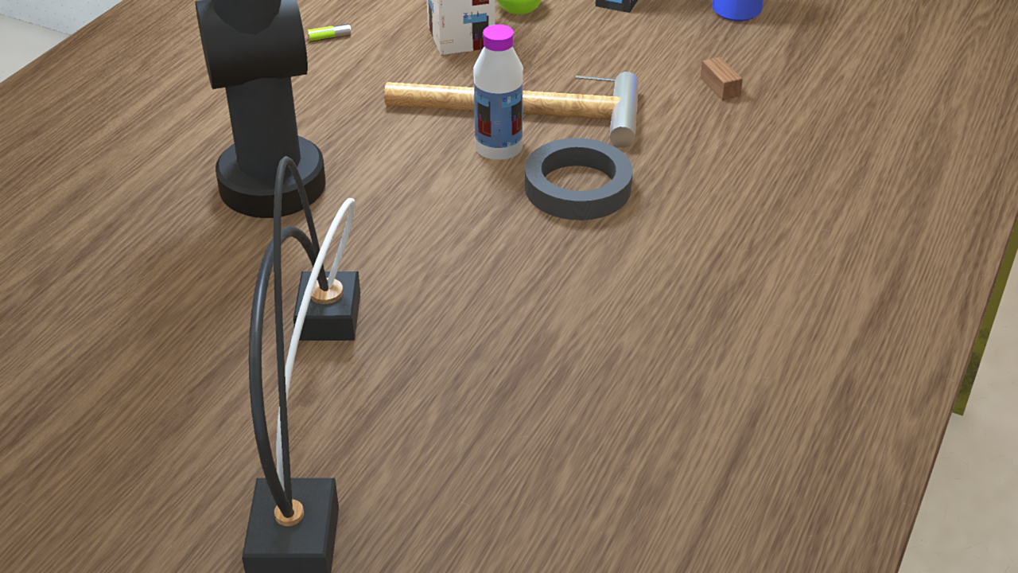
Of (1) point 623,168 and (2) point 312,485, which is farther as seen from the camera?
(1) point 623,168

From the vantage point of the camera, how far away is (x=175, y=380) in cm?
113.4

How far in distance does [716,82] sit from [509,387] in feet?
1.705

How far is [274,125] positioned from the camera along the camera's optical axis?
1.263 meters

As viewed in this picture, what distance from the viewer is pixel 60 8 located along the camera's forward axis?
3.207 metres

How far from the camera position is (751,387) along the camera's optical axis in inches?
44.41

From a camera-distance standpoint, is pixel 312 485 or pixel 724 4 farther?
pixel 724 4

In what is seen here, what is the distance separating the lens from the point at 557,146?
136.0 cm

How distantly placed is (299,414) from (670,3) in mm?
800

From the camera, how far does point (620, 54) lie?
5.069 feet

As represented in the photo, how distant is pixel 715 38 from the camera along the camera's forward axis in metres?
1.573

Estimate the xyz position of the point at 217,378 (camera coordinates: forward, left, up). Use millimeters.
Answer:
(1136, 252, -79)

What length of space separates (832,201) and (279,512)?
0.664m

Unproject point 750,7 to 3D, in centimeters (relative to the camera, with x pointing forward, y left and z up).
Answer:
(158.7, -29.2, 33.7)

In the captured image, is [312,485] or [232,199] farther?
[232,199]

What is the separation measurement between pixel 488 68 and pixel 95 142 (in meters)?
0.436

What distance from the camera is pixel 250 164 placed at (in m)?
1.290
